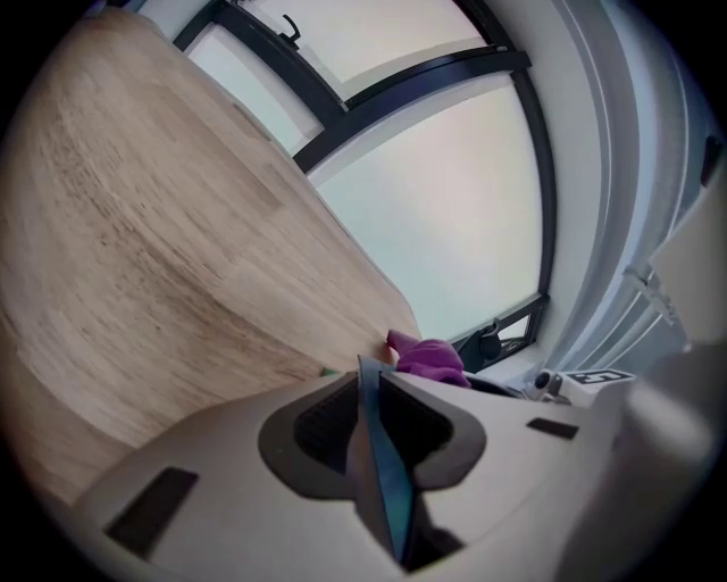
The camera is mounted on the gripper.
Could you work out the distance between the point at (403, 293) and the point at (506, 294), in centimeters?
roughly 82.9 cm
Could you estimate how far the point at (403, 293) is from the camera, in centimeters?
roughly 103.0 cm
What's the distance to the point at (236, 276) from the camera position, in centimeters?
roughly 9.7 cm
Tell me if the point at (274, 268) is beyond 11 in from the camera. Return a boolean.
false
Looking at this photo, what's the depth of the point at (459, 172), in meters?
roughly 0.608 m
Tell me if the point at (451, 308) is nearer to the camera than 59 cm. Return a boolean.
false
